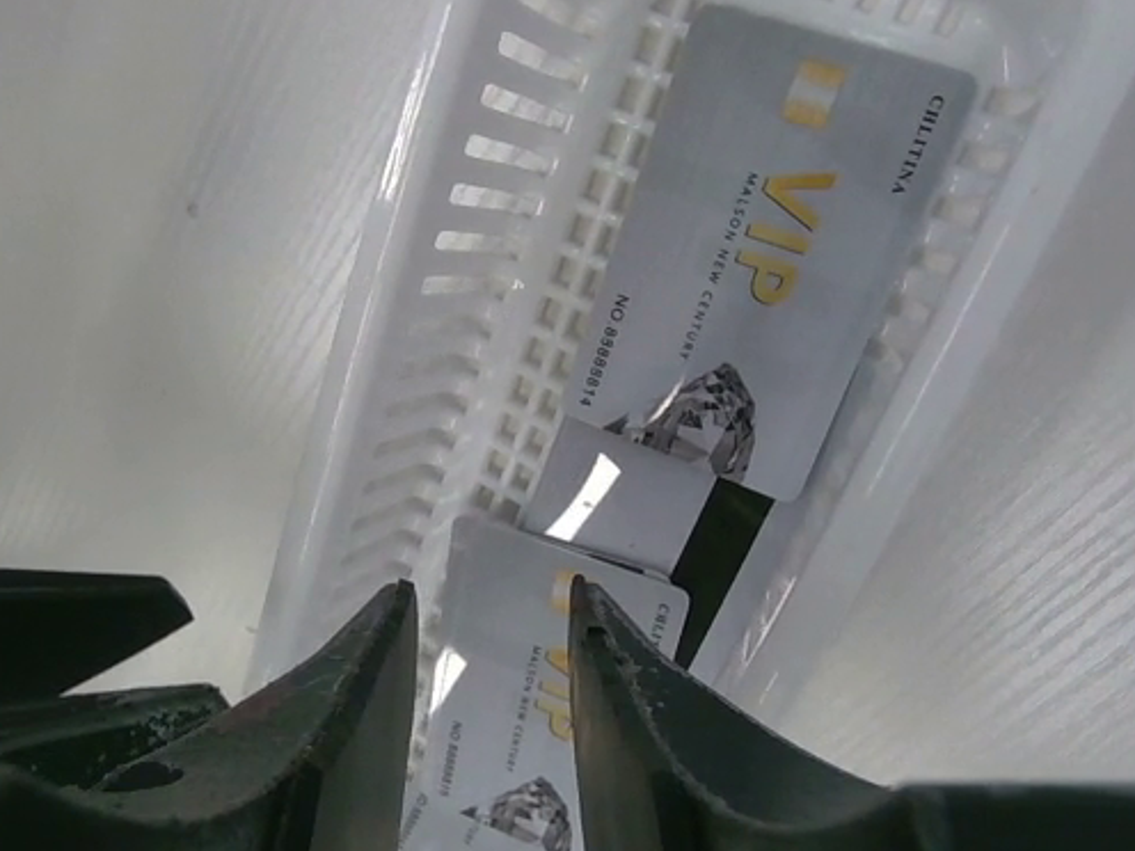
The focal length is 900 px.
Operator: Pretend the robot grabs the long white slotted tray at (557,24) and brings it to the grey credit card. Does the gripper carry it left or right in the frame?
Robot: Right
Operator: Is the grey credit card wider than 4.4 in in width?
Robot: Nope
